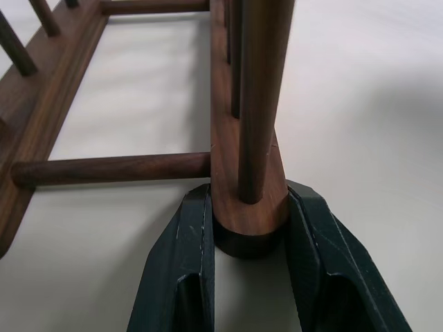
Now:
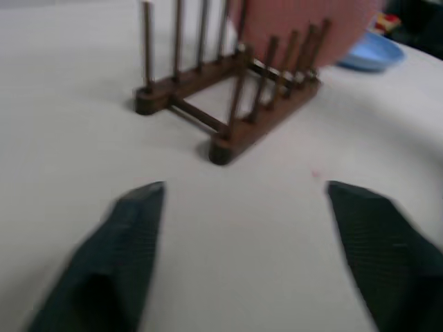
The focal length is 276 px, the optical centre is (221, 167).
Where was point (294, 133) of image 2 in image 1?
[390, 117]
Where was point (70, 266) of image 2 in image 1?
on the gripper
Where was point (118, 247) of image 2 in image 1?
on the gripper
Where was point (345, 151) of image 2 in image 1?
out of view
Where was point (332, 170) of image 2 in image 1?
out of view
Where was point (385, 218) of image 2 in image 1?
on the gripper
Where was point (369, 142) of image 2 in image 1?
out of view
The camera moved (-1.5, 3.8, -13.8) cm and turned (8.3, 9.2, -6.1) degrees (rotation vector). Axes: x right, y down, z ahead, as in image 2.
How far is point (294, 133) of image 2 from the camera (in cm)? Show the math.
In image 1: (390, 117)
Lens distortion: small
Corrected for the turn = (390, 117) rotated by (-8.3, -9.2, 6.1) degrees = (335, 174)
Shift in x = 335 - 294 = 41 px
Pixels from centre = 335 - 221 = 114 px
Depth = (focal length * move right - pixels from centre * move ahead) / shift = (276 * (-1.5) - 114 * (-13.8)) / 41 = (-414 - (-1573.2)) / 41 = 1159.2 / 41 = 28.3 cm
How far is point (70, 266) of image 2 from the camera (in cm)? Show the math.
In image 1: it moves with the camera, so can't triangulate
Depth ~ 6.1 cm
